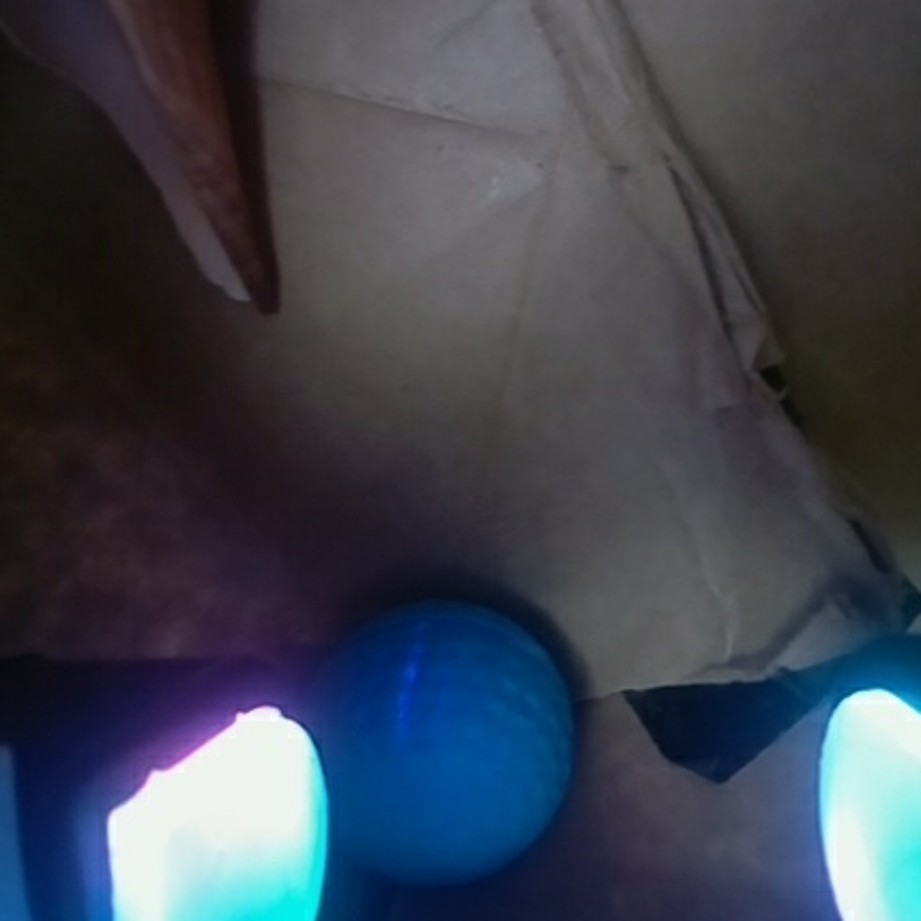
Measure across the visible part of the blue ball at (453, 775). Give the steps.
Physical size ≈ 3.9 cm
Endpoints: (421, 604), (473, 876)
Size in pixels = √((473 - 421)² + (876 - 604)²) = 277 px
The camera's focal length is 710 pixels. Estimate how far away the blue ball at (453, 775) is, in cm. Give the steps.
Depth = focal length · physical size / size in pixels = 710 · 3.9 / 277 = 10.0 cm
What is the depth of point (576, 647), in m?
0.117
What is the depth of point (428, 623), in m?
0.102
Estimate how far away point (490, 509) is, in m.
0.110
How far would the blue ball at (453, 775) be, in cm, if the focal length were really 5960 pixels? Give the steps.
Depth = focal length · physical size / size in pixels = 5960 · 3.9 / 277 = 83.9 cm
